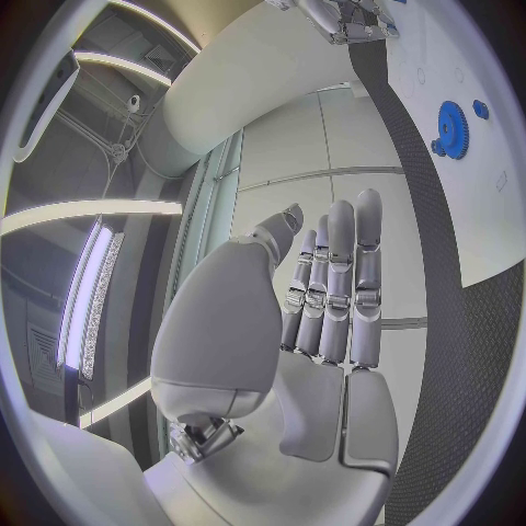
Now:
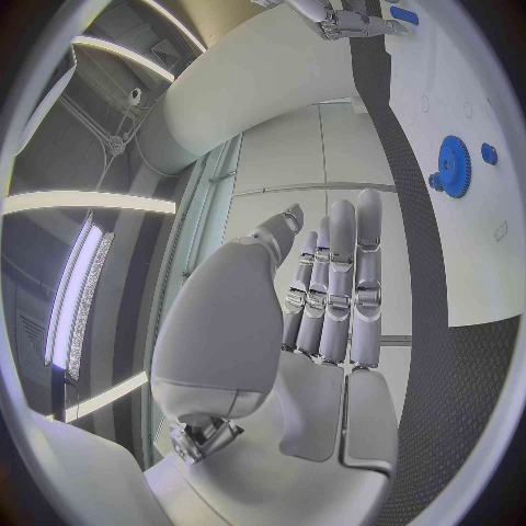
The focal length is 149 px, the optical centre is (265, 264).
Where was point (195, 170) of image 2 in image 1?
[198, 170]
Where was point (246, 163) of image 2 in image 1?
[248, 158]
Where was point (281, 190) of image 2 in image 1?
[285, 180]
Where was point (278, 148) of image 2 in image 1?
[280, 140]
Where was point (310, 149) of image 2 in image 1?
[312, 138]
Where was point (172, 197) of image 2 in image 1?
[178, 199]
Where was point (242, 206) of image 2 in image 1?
[248, 200]
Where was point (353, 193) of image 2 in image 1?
[358, 177]
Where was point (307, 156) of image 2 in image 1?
[309, 144]
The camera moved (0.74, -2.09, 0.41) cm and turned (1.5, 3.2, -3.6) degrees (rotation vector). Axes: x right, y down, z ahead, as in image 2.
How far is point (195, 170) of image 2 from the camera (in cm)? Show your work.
Same point in image 1: (198, 170)
Lens distortion: too large to triangulate
Estimated depth ≈ 177.4 cm
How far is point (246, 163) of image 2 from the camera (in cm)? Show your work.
Same point in image 1: (248, 158)
Lens distortion: too large to triangulate
Estimated depth ≈ 152.5 cm
